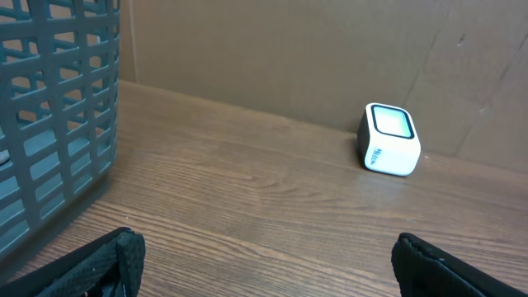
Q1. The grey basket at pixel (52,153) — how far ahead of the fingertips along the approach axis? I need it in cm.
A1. Approximately 12.3 cm

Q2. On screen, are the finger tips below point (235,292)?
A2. No

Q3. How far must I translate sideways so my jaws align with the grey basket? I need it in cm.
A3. Left 17.4 cm

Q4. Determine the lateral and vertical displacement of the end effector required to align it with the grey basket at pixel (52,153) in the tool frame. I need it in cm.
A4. Left 17.4 cm, then down 2.7 cm

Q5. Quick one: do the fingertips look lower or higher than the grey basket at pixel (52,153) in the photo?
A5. Lower

